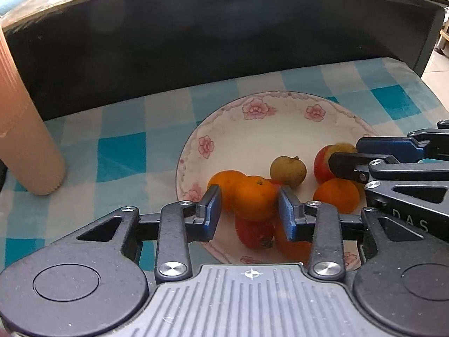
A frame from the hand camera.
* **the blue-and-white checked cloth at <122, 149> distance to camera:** 9.4 in.
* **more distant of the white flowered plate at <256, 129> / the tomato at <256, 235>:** The white flowered plate.
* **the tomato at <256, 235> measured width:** 1.0 in.
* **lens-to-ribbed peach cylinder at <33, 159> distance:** 6.5 in.
